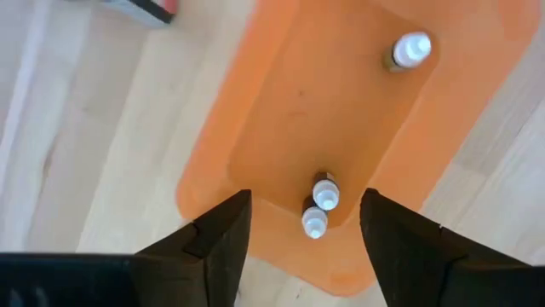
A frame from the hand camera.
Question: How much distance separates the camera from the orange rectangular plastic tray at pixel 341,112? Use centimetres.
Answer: I'd say 20.6 centimetres.

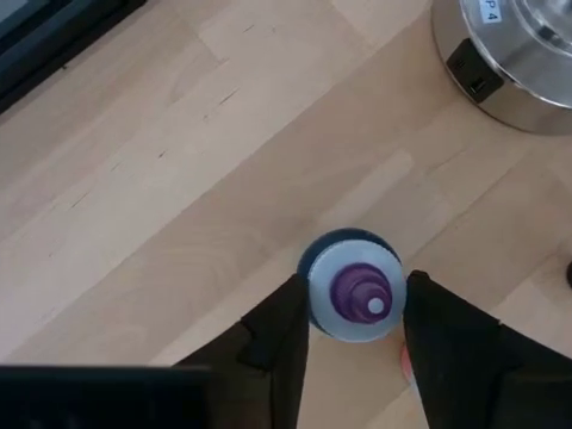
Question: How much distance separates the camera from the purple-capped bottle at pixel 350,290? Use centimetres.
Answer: I'd say 9.2 centimetres.

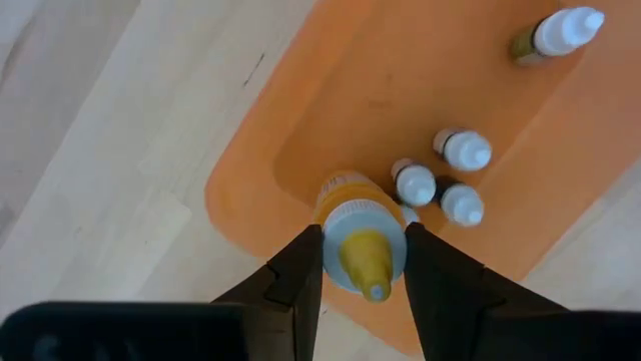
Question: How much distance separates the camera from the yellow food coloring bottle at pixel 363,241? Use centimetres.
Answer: I'd say 8.8 centimetres.

